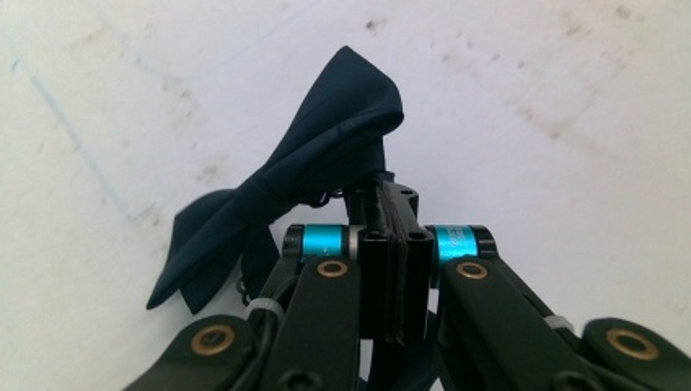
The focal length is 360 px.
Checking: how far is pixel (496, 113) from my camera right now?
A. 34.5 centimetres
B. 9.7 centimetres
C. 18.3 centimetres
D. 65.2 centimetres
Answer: C
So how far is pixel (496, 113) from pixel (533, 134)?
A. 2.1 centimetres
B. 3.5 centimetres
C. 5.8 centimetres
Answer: A
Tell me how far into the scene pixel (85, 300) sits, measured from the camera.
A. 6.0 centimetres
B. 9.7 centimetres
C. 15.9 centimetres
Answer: C
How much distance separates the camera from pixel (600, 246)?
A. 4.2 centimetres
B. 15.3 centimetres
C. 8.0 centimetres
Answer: B
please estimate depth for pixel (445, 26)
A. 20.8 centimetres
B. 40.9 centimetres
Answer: A
